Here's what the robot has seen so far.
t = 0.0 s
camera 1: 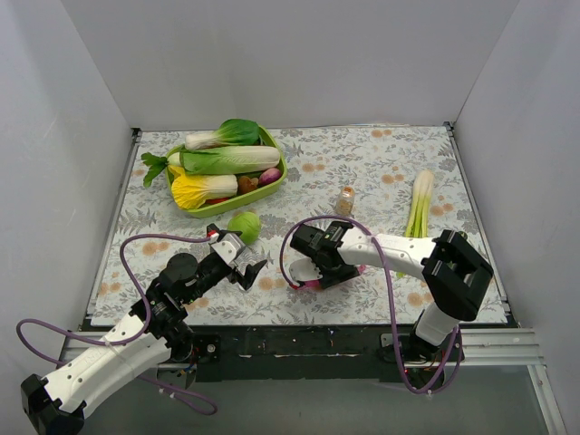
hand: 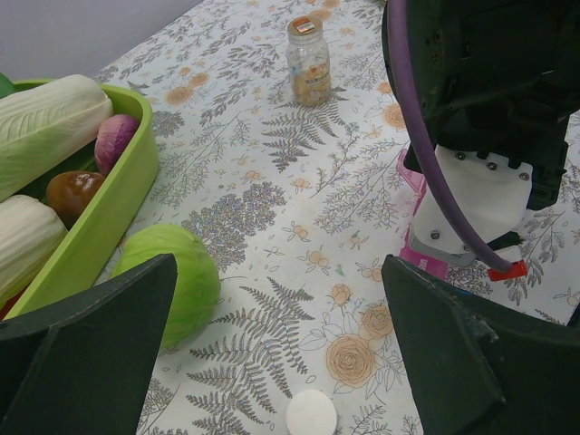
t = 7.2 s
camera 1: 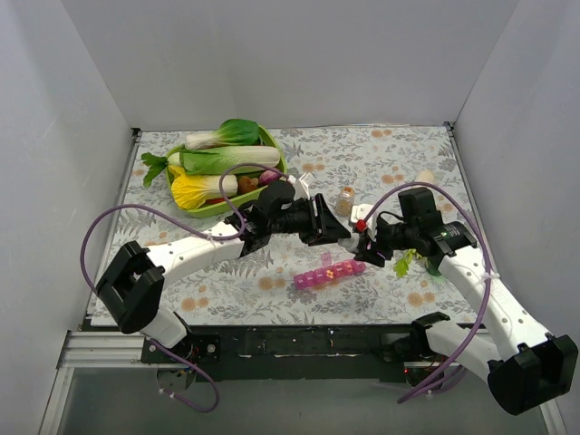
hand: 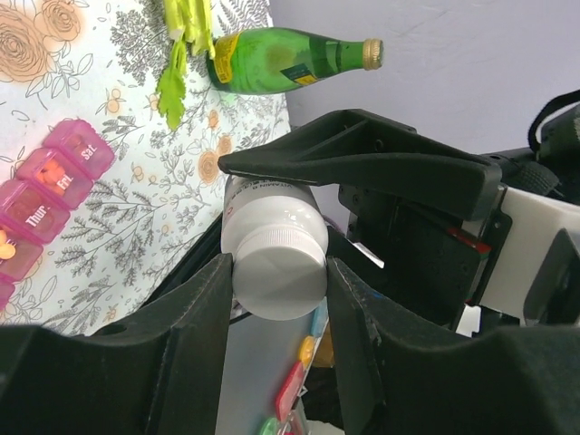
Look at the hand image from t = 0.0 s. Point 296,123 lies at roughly 0.447 meters from the camera.
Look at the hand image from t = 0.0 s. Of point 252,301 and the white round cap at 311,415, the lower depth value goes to the white round cap at 311,415.
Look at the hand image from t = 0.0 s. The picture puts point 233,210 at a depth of 0.390 meters.
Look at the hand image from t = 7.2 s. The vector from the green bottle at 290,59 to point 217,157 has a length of 0.145 meters.
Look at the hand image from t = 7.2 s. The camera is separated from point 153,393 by 0.060 meters.
